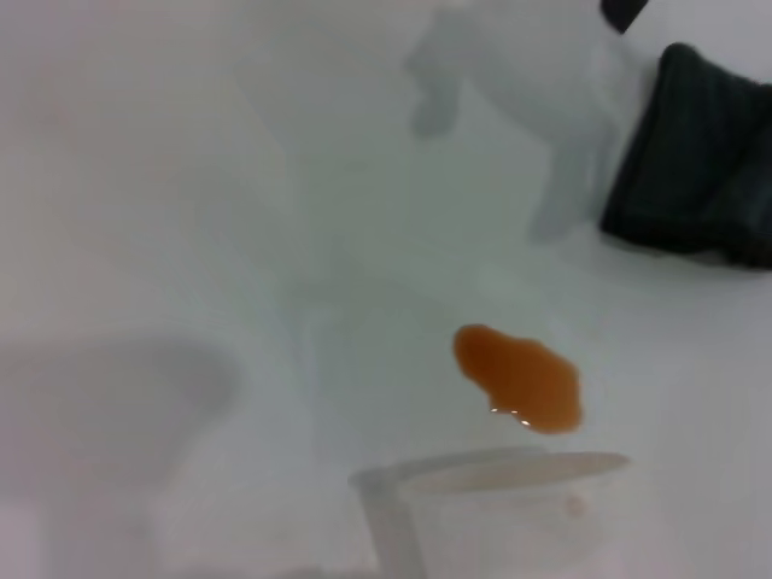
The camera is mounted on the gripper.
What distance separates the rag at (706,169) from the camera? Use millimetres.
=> About 301 millimetres.
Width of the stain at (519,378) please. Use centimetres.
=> 3.1 centimetres wide.
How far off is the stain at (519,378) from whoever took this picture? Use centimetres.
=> About 28.1 centimetres from the camera.
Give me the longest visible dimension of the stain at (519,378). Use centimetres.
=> around 5.5 centimetres
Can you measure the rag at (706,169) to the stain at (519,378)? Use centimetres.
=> roughly 11.6 centimetres
